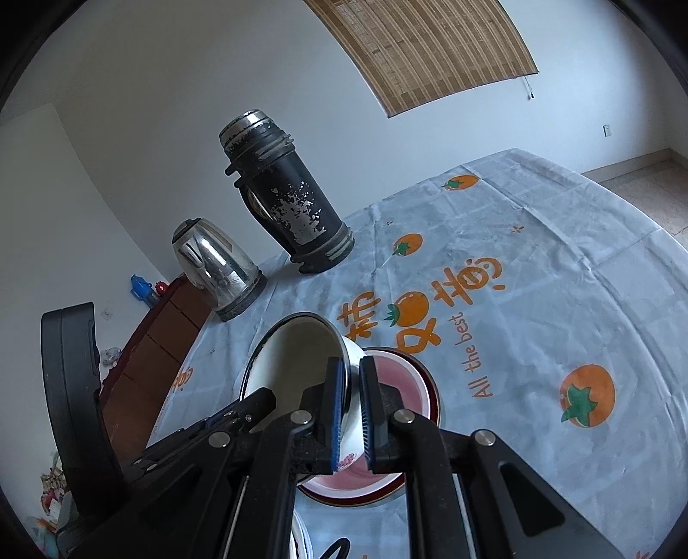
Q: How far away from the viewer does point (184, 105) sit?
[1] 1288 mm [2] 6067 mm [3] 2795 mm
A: [1] 1288 mm
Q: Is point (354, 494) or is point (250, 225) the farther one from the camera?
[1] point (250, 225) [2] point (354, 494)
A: [1] point (250, 225)
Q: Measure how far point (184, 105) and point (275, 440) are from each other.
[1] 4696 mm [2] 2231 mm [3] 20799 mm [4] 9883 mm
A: [2] 2231 mm
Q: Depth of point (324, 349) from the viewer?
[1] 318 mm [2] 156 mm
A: [2] 156 mm
